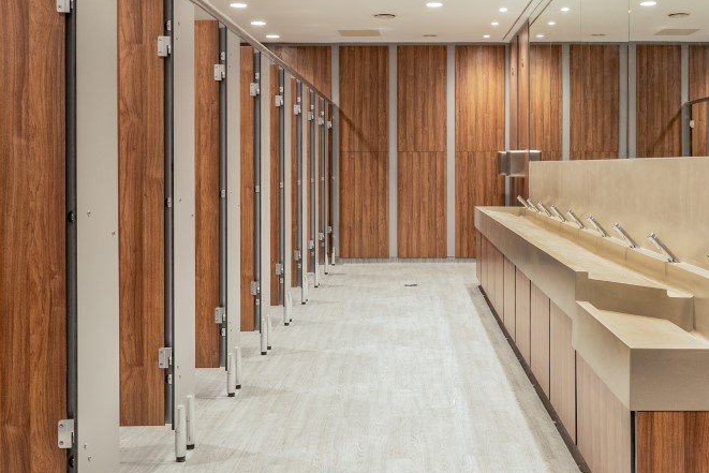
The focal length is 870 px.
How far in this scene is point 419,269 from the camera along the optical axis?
427 inches

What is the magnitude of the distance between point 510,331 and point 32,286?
13.0 feet

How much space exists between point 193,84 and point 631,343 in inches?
98.7

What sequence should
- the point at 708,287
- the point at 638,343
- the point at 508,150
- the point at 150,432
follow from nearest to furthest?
the point at 638,343 → the point at 708,287 → the point at 150,432 → the point at 508,150

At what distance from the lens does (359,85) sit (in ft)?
38.3

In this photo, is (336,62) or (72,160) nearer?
(72,160)

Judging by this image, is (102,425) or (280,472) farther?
(280,472)

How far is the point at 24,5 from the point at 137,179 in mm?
1219

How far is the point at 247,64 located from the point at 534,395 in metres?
2.83

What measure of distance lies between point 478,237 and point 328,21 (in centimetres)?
311

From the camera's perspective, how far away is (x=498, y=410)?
456cm

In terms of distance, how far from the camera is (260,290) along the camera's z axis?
20.2 ft

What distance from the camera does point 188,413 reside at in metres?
4.01

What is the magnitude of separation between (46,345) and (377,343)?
11.8 ft

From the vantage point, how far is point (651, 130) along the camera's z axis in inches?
173

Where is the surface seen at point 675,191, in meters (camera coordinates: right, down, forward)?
(1.57, -0.22, 4.13)

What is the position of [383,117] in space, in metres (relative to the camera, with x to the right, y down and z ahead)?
(0.41, -1.61, 11.63)

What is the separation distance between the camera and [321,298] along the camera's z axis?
8.58 meters

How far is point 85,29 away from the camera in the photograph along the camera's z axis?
286cm

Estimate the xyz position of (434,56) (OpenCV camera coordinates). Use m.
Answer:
(1.09, -2.42, 11.52)

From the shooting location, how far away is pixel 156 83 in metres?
3.95

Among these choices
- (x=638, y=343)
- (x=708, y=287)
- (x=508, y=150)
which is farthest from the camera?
(x=508, y=150)

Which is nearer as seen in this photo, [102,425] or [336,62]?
[102,425]
